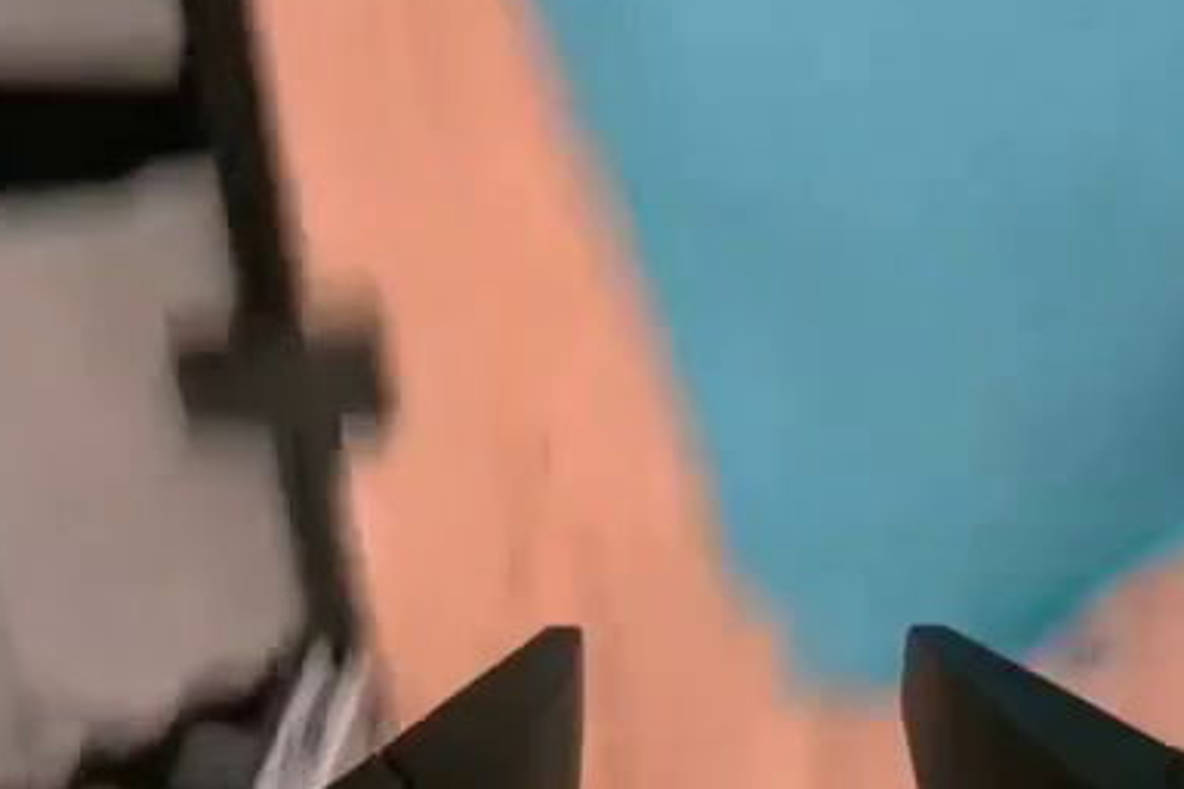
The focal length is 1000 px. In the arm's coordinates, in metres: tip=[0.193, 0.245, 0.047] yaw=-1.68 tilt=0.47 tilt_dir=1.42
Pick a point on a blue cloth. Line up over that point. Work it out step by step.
Blue cloth: pixel (1142, 220)
Where the gripper would land: (896, 505)
Gap right in the picture ≈ 0.029 m
Gap up in the picture ≈ 0.044 m
Picture right, in the arm's axes = (cos(yaw), sin(yaw)) = (cos(-1.68), sin(-1.68)) = (-0.109, -0.994)
Picture up, in the arm's axes = (-sin(yaw), cos(yaw)) = (0.994, -0.109)
Move = gap right × picture right + gap up × picture up = 0.029 × (-0.109, -0.994) + 0.044 × (0.994, -0.109) = (0.041, -0.034) m
New position = tip + move = (0.193, 0.245) + (0.041, -0.034) = (0.234, 0.211) m
Length of the move = √(0.041² + (-0.034)²) = 0.053 m
Lined up before the move (within 0.02 m)? 0.053 ≥ 0.02, so no
